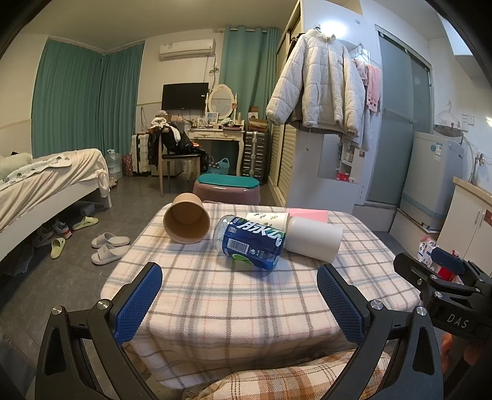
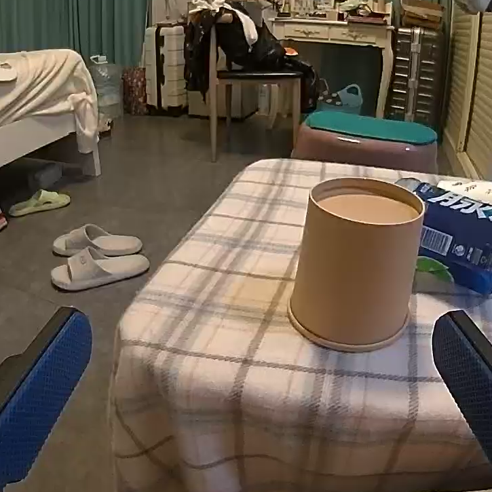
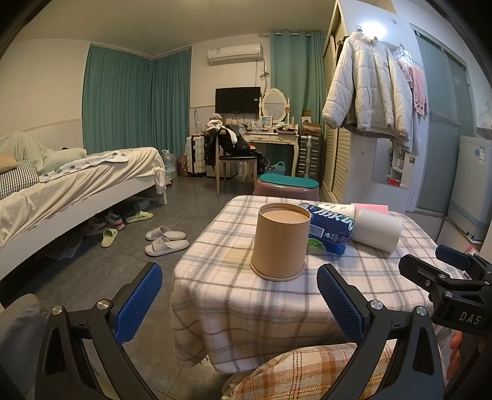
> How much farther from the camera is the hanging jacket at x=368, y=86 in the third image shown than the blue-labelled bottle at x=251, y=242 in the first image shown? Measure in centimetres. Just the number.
47.5
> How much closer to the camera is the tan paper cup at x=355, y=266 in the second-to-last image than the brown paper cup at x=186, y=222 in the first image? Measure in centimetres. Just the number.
14.7
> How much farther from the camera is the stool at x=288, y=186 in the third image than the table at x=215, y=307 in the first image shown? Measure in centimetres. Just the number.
64.8
